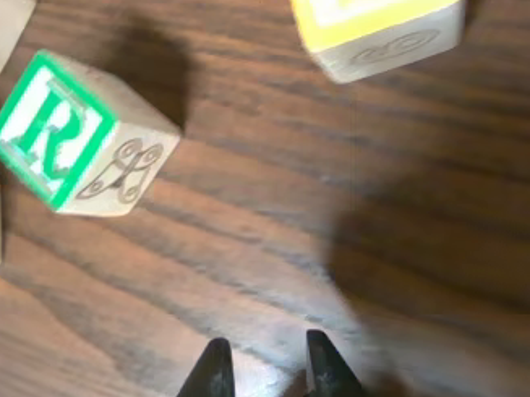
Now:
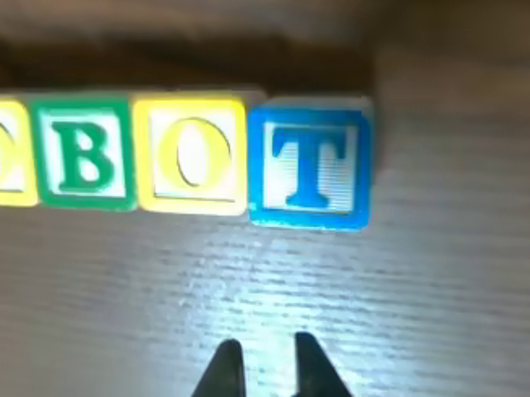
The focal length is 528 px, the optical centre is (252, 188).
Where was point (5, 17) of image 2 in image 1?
[419, 369]
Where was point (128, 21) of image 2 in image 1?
out of view
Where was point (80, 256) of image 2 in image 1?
out of view
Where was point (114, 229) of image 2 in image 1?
out of view
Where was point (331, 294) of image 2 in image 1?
out of view
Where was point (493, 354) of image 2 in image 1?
out of view
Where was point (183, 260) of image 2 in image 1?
out of view
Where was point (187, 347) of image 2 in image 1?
out of view
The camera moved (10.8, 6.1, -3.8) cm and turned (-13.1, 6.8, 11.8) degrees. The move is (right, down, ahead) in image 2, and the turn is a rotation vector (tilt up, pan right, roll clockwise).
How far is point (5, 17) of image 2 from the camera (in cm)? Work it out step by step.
Same point in image 1: (419, 369)
Lens distortion: small
Corrected for the turn = (419, 369) rotated by (13.1, -6.8, -11.8) degrees = (366, 211)
Disparity in x = 366 - 5 = 361 px
Pixels from centre = 366 - 252 = 114 px
Depth = (focal length * move right - pixels from centre * move ahead) / disparity = (528 * 10.8 - 114 * (-3.8)) / 361 = (5702.4 - (-433.2)) / 361 = 6135.6 / 361 = 17.0 cm
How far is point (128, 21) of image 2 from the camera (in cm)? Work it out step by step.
Same point in image 1: out of view, so can't triangulate
Depth ~ 16.1 cm
